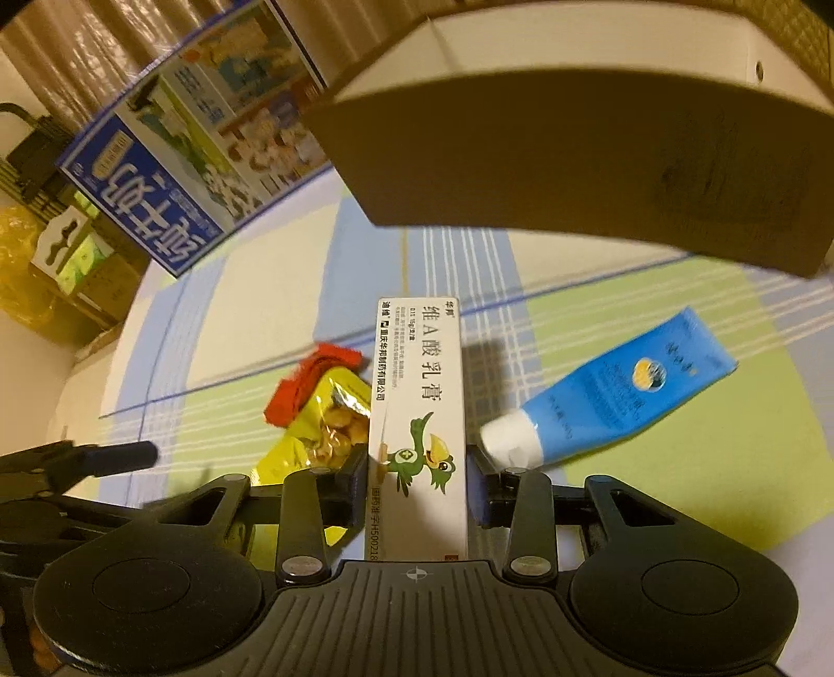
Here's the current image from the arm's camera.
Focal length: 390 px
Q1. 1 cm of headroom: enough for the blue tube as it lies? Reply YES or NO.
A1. NO

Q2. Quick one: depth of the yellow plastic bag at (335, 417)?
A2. The distance between the lens and the yellow plastic bag at (335, 417) is 20.9 cm.

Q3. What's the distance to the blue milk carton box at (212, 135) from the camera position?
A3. From where the picture was taken, the blue milk carton box at (212, 135) is about 31.0 cm away.

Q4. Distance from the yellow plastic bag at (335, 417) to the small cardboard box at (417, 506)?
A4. The small cardboard box at (417, 506) and the yellow plastic bag at (335, 417) are 9.8 cm apart.

